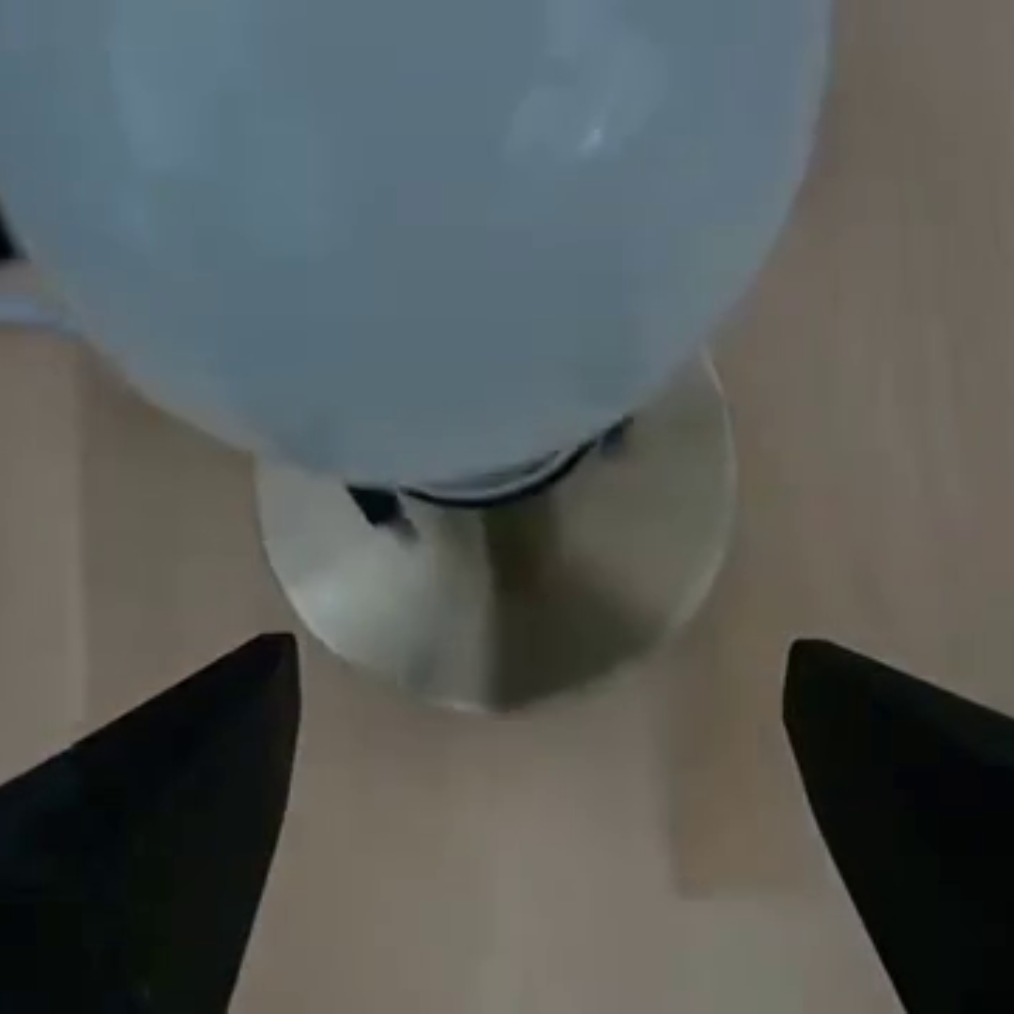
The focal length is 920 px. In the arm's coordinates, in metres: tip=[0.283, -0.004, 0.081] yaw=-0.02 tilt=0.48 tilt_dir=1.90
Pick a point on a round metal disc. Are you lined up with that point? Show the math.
Round metal disc: pixel (488, 604)
Going straight down, the gripper lands at: (573, 634)
Offset right in the image ≈ -0.018 m
Offset up in the image ≈ 0.007 m
Image right, in the arm's axes = (cos(yaw), sin(yaw)) = (cos(-0.02), sin(-0.02)) = (1.000, -0.020)
Image up, in the arm's axes = (-sin(yaw), cos(yaw)) = (0.020, 1.000)
Move = offset right · image right + offset up · image up = -0.018 · (1.000, -0.020) + 0.007 · (0.020, 1.000) = (-0.018, 0.007) m
Target = tip + move = (0.283, -0.004) + (-0.018, 0.007) = (0.265, 0.003) m
Length of the move = √((-0.018)² + 0.007²) = 0.019 m
Lined up (within 0.02 m)? 0.019 < 0.02, so yes
